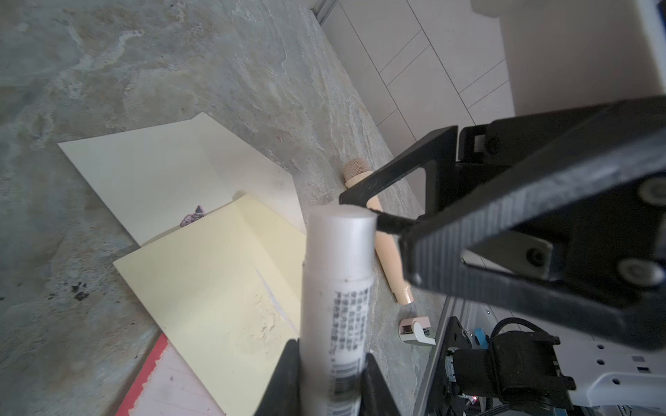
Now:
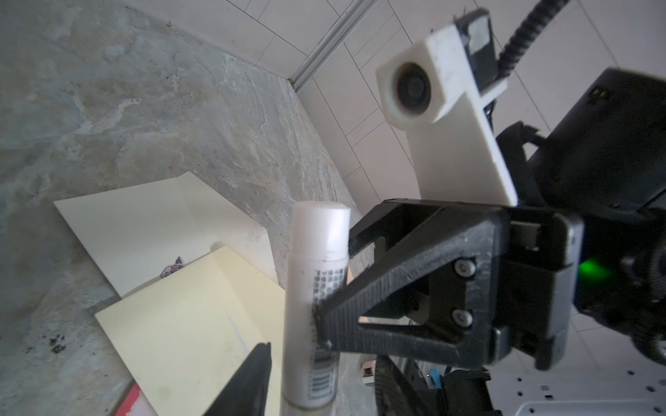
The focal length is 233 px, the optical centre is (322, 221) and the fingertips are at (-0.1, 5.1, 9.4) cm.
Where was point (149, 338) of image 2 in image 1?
[173, 288]
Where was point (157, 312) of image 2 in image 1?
[179, 262]
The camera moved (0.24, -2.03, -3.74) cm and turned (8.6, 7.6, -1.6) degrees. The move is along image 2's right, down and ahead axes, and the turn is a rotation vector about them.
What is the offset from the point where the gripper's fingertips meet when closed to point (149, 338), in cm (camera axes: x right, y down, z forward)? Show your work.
Match in image 1: (173, 288)
Lens distortion: small
Corrected for the turn = (173, 288) rotated by (-8.6, -7.6, 1.6) degrees = (111, 332)
Disparity in x = 111 − 149 = -38 px
Pixels from centre = 111 − 322 = -211 px
Depth = (focal length × move right − pixels from centre × move ahead) ÷ disparity = (233 × 0.24 − (-211) × (-3.74)) ÷ (-38) = (55.92 − 789.14) ÷ (-38) = -733.22 ÷ (-38) = 19.3 cm
Right of the camera ≈ -14.3 cm
Down from the camera ≈ 9.0 cm
Offset = (right, down, depth) − fingertips = (-14.3, 9.0, 19.3) − (-0.1, 5.1, 9.4) = (-14.2, 3.9, 9.9) cm
Between the fingers? no
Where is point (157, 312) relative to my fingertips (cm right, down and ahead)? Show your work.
Match in image 1: (179, 262)
Lens distortion: small
Corrected for the turn = (179, 262) rotated by (-8.6, -7.6, 1.6) degrees = (123, 300)
Disparity in x = 123 − 157 = -34 px
Pixels from centre = 123 − 322 = -199 px
Depth = (focal length × move right − pixels from centre × move ahead) ÷ disparity = (233 × 0.24 − (-199) × (-3.74)) ÷ (-34) = (55.92 − 744.26) ÷ (-34) = -688.34 ÷ (-34) = 20.2 cm
Right of the camera ≈ -14.2 cm
Down from the camera ≈ 7.3 cm
Offset = (right, down, depth) − fingertips = (-14.2, 7.3, 20.2) − (-0.1, 5.1, 9.4) = (-14.1, 2.2, 10.8) cm
Between the fingers? no
